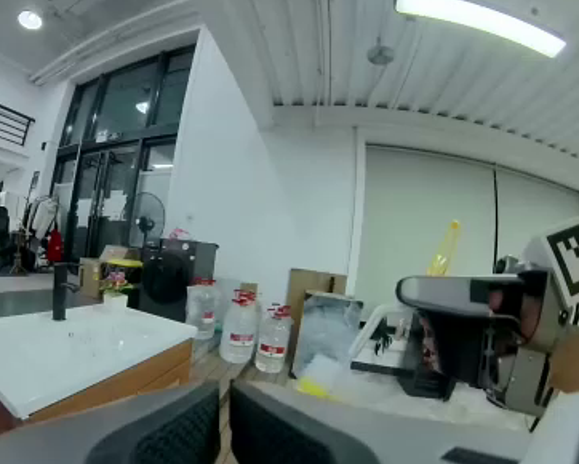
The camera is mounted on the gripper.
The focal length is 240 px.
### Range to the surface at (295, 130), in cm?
roughly 298.0 centimetres

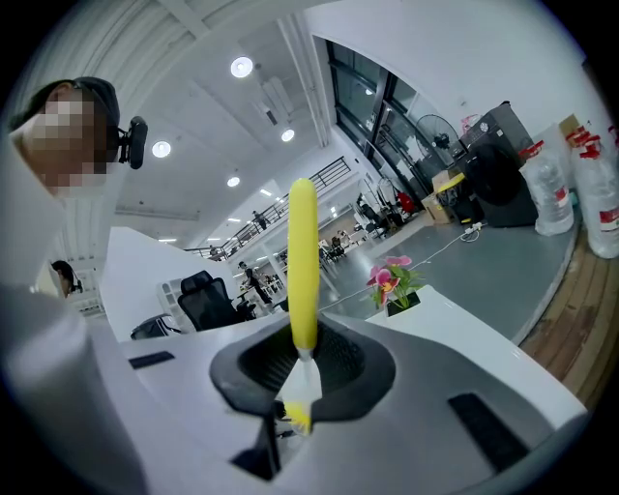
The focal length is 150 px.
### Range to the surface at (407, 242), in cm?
roughly 233.5 centimetres

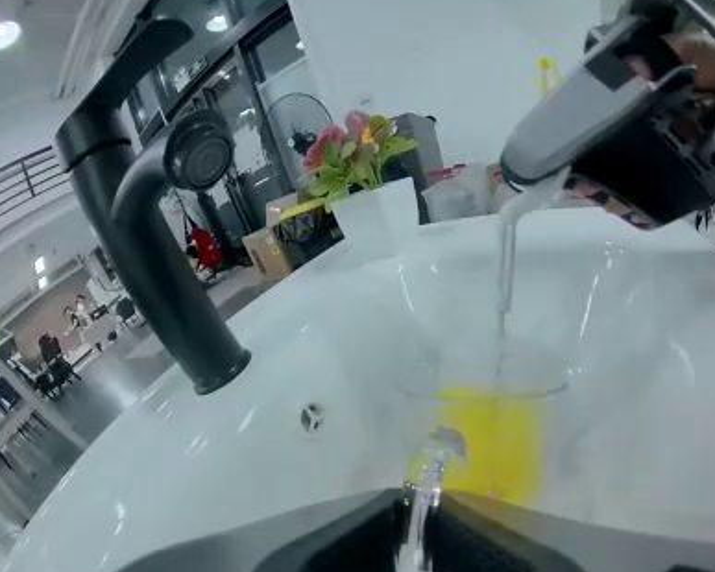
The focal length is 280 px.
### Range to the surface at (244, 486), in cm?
roughly 11.8 centimetres

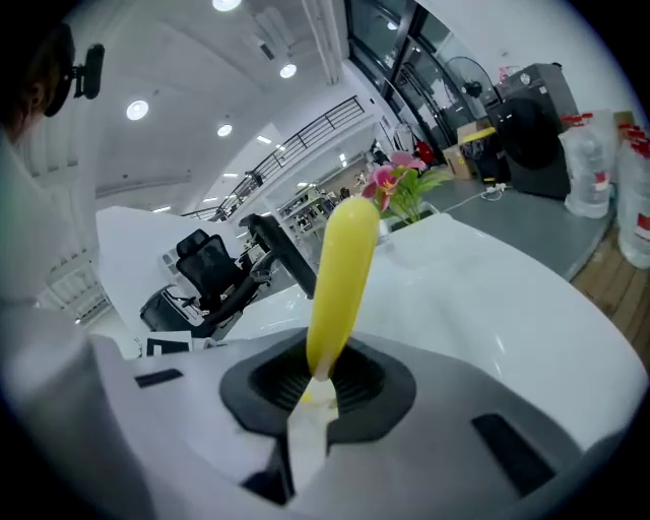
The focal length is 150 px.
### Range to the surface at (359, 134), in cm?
roughly 455.9 centimetres

